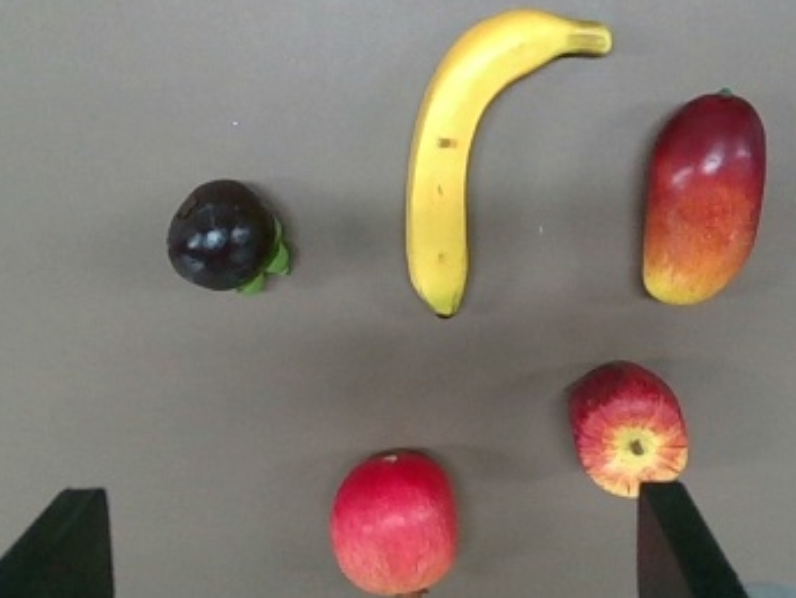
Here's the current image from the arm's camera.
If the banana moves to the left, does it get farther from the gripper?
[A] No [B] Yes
A

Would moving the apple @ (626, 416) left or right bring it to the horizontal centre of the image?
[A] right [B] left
B

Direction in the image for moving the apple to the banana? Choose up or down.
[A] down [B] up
B

